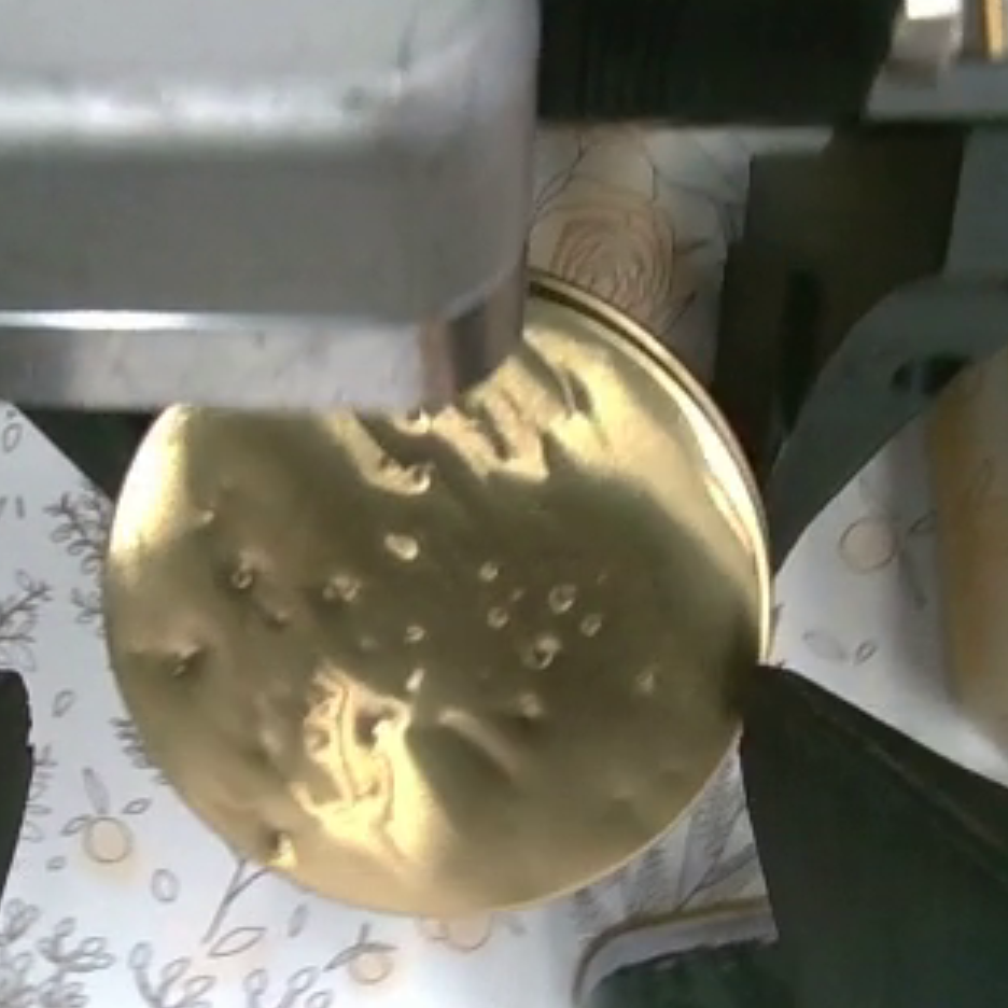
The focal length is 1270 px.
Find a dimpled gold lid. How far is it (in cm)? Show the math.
Location: (434, 654)
Edges: (139, 731), (761, 514)
Apparent span = √((761 - 139)² + (731 - 514)²) = 659 px
True span ≈ 8.2 cm
Depth = focal length · true span / apparent span = 1270 · 8.2 / 659 = 15.8 cm
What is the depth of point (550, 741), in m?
0.157
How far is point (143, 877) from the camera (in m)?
0.242
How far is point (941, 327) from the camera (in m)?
0.131
